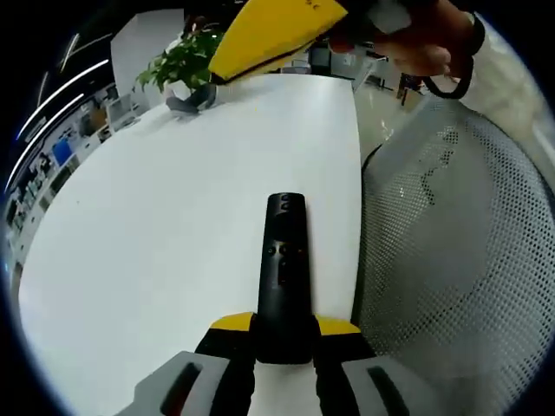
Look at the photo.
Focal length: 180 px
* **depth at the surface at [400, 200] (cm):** 15.6
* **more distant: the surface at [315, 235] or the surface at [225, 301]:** surface at [315, 235]
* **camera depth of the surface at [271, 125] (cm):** 33.3
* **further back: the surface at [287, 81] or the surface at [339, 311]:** surface at [287, 81]
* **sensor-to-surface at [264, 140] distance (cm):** 28.7
